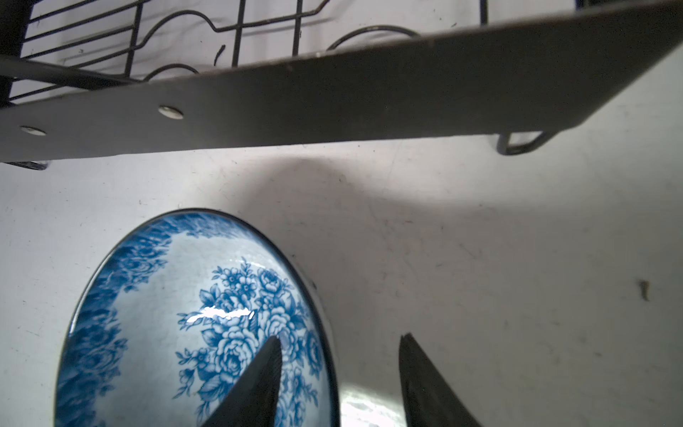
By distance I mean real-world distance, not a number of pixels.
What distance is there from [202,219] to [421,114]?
89 millimetres

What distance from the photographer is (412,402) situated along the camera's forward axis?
0.080 meters

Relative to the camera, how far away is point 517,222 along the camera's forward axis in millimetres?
109

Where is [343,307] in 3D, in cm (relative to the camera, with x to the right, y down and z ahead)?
(0.1, 4.8, 12.6)

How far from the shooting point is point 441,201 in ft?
0.389

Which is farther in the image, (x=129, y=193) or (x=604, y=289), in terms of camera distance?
(x=129, y=193)

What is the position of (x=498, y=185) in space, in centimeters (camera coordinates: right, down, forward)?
(7.4, -1.1, 11.2)

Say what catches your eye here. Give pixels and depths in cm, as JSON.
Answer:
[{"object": "blue-white floral bowl", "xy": [166, 314], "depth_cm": 12.4}, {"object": "dish rack", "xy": [369, 93], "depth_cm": 7.3}]

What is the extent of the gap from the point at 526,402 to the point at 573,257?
0.197 feet

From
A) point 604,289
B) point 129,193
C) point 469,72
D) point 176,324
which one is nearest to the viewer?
point 469,72

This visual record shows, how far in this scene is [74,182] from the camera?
0.651 feet

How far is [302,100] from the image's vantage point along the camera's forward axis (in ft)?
0.262

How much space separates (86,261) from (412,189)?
24.2cm

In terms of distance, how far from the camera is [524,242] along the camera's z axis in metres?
0.107

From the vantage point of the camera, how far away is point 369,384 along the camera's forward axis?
0.117 m

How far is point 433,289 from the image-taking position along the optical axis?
115 millimetres

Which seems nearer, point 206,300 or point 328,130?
point 328,130

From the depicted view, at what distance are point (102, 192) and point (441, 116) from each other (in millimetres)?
245
